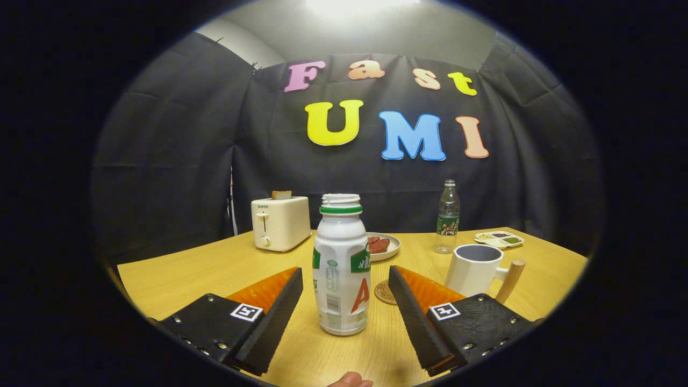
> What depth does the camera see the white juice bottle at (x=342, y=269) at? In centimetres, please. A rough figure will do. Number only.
14
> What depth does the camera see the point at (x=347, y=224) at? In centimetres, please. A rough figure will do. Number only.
15
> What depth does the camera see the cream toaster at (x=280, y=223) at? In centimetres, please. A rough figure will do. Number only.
44
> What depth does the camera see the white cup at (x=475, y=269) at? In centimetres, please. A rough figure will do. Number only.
15
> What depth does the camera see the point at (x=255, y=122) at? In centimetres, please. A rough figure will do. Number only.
80
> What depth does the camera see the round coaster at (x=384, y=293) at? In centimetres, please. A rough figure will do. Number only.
23
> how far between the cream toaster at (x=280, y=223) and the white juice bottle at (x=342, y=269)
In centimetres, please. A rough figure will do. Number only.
35
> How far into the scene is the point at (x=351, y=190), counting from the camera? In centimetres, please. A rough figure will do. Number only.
84
